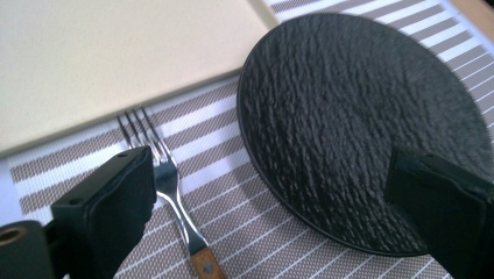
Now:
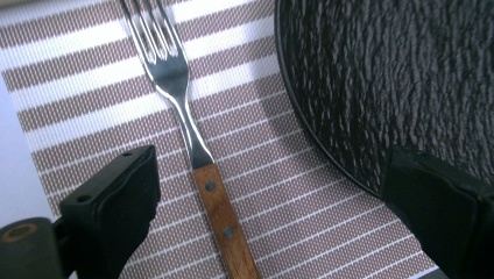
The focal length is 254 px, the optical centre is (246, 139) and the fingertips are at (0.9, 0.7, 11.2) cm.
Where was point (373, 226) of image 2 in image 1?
out of view
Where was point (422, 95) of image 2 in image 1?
[366, 158]
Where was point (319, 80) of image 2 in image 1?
[282, 161]
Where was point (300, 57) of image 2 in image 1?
[263, 146]
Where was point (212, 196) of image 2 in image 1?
[210, 277]
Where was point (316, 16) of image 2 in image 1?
[269, 116]
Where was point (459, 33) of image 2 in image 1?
[376, 110]
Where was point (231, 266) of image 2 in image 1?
out of view
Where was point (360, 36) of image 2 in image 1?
[306, 124]
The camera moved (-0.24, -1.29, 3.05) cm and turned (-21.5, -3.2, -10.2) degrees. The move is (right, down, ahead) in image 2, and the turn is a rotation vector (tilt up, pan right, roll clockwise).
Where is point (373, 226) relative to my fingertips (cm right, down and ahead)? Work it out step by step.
In image 1: out of view, so can't triangulate
Depth by eye ≈ 15.9 cm
Right of the camera = (x - centre x) × depth / focal length = (373 - 246) × 15.9 / 254 = 8.0 cm
Down from the camera = (y - centre y) × depth / focal length = (226 - 139) × 15.9 / 254 = 5.4 cm
Offset = (right, down, depth) - fingertips = (8.0, 5.4, 15.9) - (0.9, 0.7, 11.2) = (7.1, 4.7, 4.7) cm
Would closing now pinch that exact spot? no
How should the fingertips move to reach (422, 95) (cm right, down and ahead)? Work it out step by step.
In image 1: (366, 158)
Lens distortion: small
Without the rotation = (366, 158) rotated by (21.5, 3.2, 10.2) degrees = (391, 84)
Shift in x = 391 - 422 = -31 px
Pixels from centre = 391 - 246 = 145 px
Depth = (focal length × move right - pixels from centre × move ahead) / shift = (254 × (-0.24) - 145 × 3.05) / (-31) = (-60.96 - 442.25) / (-31) = -503.21 / (-31) = 16.2 cm
Right of the camera = (x - centre x) × depth / focal length = (422 - 246) × 16.2 / 254 = 11.2 cm
Down from the camera = (y - centre y) × depth / focal length = (95 - 139) × 16.2 / 254 = -2.8 cm
Offset = (right, down, depth) - fingertips = (11.2, -2.8, 16.2) - (0.9, 0.7, 11.2) = (10.3, -3.5, 5.0) cm
Would closing now pinch that exact spot? no
